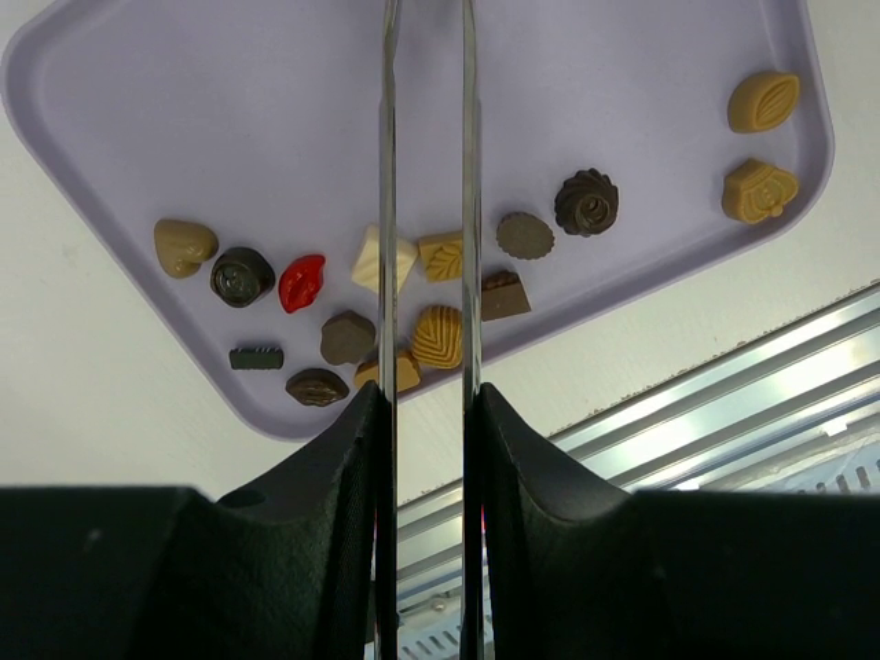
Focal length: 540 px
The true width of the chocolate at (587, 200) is 2.6 centimeters.
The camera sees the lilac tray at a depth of 23.5 centimeters.
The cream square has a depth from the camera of 24.8 centimeters.
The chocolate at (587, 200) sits 22.9 centimeters from the camera.
